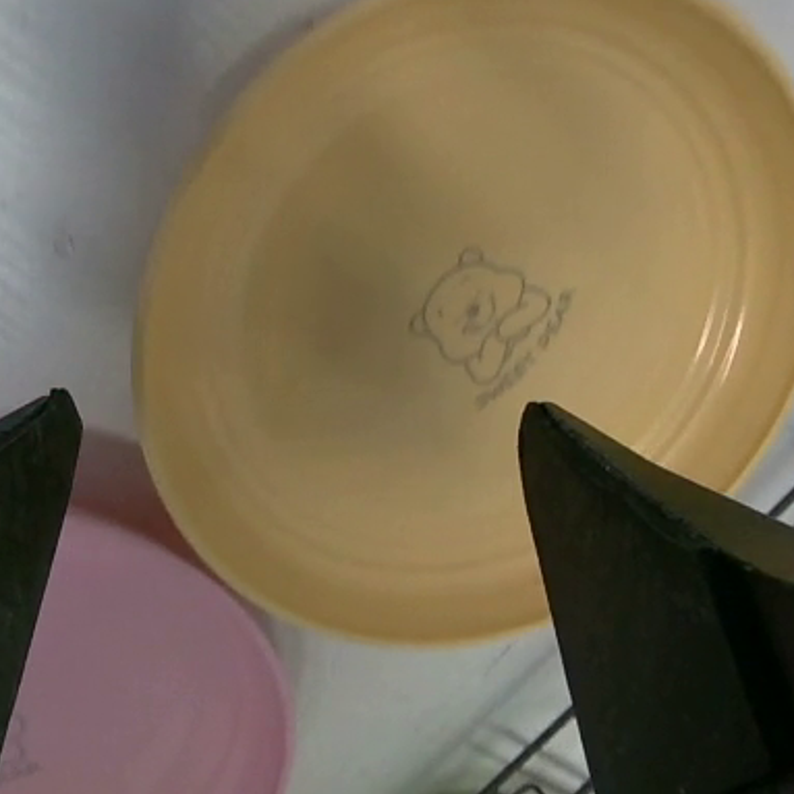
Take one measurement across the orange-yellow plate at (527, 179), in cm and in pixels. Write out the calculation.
Real size ~ 19.7 cm
Edges: (170, 508), (782, 75)
Size in pixels = sqrt((782 - 170)**2 + (508 - 75)**2) = 750 px
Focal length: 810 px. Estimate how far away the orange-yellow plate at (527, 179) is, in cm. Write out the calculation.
Depth = focal length * real size / size in pixels = 810 * 19.7 / 750 = 21.3 cm
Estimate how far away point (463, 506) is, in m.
0.265
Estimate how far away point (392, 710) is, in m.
0.293
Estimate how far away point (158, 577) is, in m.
0.240
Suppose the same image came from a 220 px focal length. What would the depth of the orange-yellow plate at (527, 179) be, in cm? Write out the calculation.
Depth = focal length * real size / size in pixels = 220 * 19.7 / 750 = 5.8 cm
